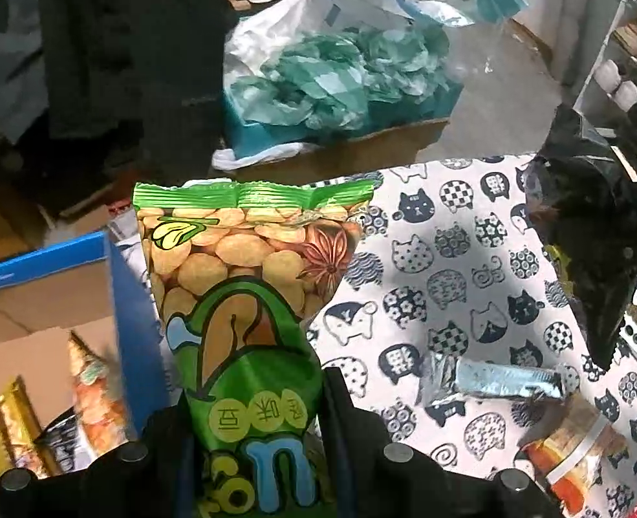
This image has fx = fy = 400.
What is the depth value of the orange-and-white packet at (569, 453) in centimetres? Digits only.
23.8

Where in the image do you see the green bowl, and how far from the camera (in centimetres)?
not in the image

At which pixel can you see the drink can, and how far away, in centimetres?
drink can not found

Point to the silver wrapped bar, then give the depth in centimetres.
(491, 382), 28.9 centimetres

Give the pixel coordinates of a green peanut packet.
(249, 304)

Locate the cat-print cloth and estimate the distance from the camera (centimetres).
(459, 253), 37.1 centimetres

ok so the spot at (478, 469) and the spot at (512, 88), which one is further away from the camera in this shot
spot at (512, 88)

